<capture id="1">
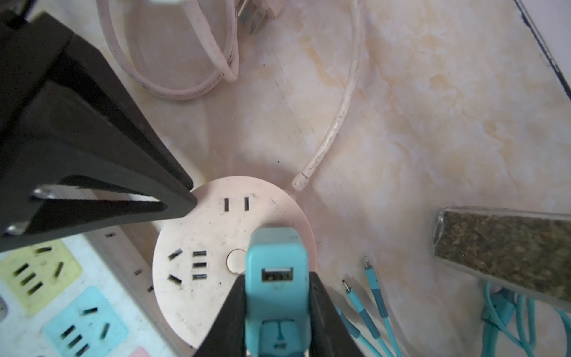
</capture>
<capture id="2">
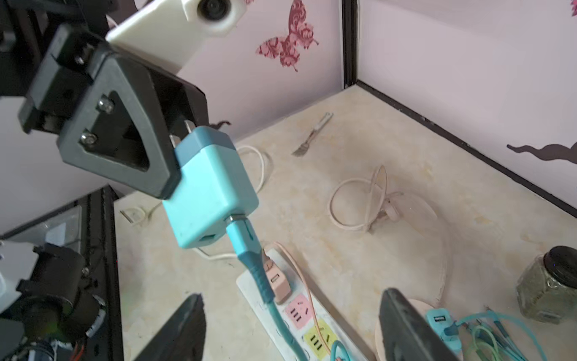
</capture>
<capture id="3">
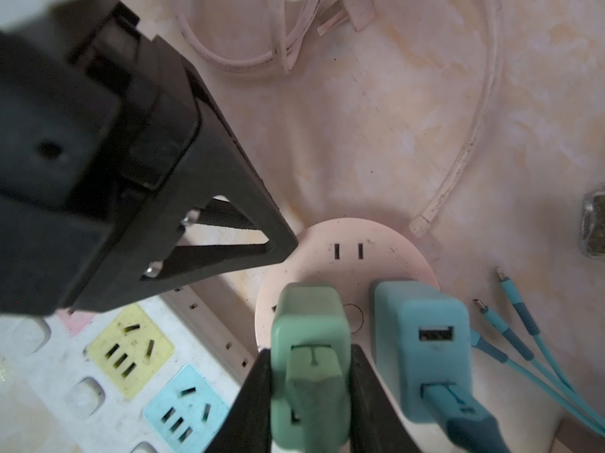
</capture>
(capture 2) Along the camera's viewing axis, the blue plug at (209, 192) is 135 millimeters out.
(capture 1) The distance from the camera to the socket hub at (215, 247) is 124 millimeters.
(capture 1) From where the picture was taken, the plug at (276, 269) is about 81 millimeters away.
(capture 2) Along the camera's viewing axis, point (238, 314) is 463 millimeters out.
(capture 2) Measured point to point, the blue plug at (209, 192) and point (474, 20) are 602 millimeters apart.
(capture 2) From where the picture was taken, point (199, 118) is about 193 millimeters away.
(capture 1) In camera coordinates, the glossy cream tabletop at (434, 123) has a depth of 184 millimeters.
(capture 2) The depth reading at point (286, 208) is 575 millimeters.
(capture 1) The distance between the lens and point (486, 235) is 138 millimeters.
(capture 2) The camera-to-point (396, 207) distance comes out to 536 millimeters.
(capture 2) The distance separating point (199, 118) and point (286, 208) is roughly 397 millimeters.
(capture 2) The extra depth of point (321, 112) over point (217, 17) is 587 millimeters.
